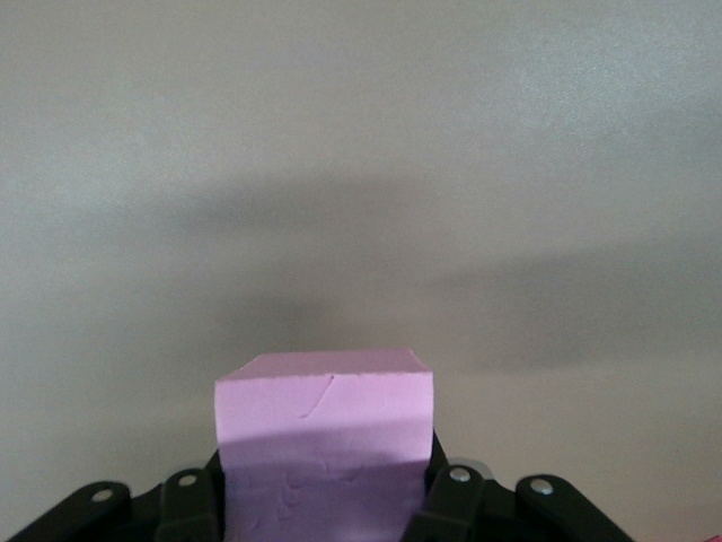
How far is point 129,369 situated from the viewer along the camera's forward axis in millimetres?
330

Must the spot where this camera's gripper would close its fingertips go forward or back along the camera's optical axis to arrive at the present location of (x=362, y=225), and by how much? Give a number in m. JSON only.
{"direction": "forward", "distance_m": 0.112}

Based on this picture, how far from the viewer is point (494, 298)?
27.8cm

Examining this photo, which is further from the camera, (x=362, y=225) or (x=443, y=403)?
(x=443, y=403)

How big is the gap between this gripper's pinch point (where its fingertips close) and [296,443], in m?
0.050

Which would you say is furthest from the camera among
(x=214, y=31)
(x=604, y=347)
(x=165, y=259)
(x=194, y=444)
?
(x=194, y=444)

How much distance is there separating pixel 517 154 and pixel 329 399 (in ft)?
0.646

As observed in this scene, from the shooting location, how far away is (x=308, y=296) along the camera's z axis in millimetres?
294

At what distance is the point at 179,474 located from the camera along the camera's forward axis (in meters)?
0.113

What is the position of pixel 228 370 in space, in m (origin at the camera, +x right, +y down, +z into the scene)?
(-0.099, 0.072, 0.319)

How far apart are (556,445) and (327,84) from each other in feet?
0.923

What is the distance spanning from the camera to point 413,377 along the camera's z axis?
0.384 feet

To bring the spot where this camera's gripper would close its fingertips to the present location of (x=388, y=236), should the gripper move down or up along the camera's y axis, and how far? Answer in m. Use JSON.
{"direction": "up", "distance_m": 0.083}

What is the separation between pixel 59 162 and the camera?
0.290 m

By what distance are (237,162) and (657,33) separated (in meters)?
0.245

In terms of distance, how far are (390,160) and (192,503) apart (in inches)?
8.26

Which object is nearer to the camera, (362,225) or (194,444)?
(362,225)

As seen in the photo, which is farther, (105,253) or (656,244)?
(105,253)

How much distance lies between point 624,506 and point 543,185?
23.7 cm

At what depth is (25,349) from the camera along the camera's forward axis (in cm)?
33.8

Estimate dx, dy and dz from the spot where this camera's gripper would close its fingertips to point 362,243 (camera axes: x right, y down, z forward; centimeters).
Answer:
(1.0, -7.8, 11.5)

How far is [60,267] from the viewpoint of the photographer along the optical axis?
31.3cm

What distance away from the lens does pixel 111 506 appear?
0.101 m

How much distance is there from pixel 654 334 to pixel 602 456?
0.094m

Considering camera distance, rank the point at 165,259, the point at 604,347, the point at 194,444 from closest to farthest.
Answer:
1. the point at 604,347
2. the point at 165,259
3. the point at 194,444

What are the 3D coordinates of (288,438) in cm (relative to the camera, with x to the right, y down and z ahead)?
(-2.0, 4.4, 11.6)

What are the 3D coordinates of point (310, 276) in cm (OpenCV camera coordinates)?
(-3.5, 0.2, 29.0)
